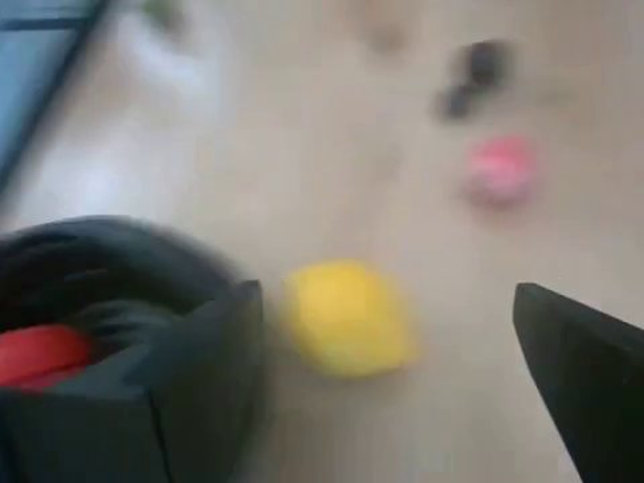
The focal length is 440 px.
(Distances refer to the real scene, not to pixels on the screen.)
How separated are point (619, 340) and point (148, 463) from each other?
77mm

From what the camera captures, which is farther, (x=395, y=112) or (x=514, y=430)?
(x=395, y=112)

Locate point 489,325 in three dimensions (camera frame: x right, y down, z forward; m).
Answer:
(0.069, 0.035, 0.177)

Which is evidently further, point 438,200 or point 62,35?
point 62,35

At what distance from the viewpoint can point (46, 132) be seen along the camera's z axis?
0.954 ft

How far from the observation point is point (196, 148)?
0.256 metres

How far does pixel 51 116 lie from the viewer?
0.297m

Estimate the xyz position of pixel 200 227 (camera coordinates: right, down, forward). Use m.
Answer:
(-0.063, -0.007, 0.230)

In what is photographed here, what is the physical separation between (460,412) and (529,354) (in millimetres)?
80

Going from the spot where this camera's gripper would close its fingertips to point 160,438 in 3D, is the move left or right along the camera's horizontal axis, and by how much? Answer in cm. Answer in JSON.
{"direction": "left", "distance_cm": 4.0}

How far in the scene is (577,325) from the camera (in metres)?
0.079

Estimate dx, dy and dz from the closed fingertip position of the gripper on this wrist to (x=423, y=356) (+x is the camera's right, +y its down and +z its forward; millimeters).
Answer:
(25, 29, 69)

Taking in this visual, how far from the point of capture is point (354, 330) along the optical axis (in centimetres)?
16.2

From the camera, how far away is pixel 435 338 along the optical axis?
18.0cm

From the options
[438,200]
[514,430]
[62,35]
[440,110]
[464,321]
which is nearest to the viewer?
[514,430]

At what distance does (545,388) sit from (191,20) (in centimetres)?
32.2

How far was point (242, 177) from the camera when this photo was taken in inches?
9.41

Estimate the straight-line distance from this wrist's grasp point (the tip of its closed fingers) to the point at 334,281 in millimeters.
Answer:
64

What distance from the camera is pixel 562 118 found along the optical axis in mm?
212

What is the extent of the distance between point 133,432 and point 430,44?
256 millimetres

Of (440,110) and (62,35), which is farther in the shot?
(62,35)

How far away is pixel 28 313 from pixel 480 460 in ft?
0.682

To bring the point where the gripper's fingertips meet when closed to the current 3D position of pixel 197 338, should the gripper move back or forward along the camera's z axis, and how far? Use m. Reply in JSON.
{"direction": "back", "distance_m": 0.032}

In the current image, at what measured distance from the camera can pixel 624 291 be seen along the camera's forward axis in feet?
0.560

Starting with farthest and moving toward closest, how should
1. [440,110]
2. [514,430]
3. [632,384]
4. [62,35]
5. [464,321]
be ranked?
[62,35], [440,110], [464,321], [514,430], [632,384]

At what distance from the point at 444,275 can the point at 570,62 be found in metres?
0.142

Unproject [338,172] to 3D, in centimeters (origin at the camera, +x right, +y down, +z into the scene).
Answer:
(0.9, -3.6, 22.7)
